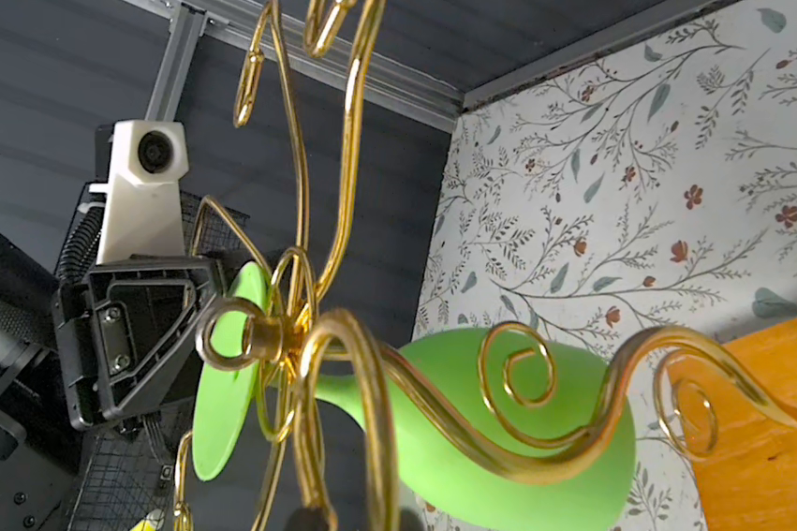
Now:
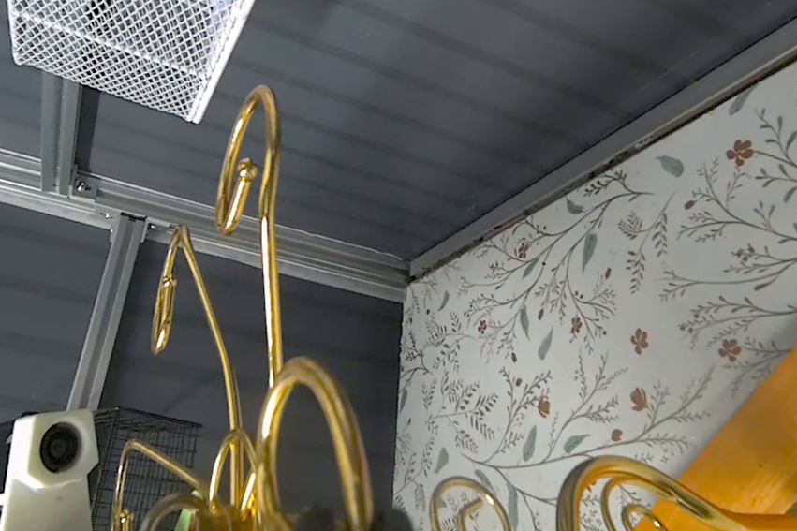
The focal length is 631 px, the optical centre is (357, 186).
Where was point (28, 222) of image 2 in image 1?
[90, 0]
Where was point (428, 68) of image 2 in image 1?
out of view
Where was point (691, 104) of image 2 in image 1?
out of view
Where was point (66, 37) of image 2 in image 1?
out of view
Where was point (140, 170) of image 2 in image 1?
out of view
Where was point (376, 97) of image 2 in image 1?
out of view
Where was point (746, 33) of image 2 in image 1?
out of view
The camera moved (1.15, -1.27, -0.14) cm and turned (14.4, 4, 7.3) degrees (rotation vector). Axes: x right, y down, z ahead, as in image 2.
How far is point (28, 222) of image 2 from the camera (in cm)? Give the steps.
Same point in image 1: (90, 0)
Lens distortion: small, but non-square pixels can throw off triangulation
Estimated depth ≈ 75.5 cm
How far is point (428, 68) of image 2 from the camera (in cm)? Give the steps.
Same point in image 1: out of view, so can't triangulate
Estimated depth ≈ 53.4 cm
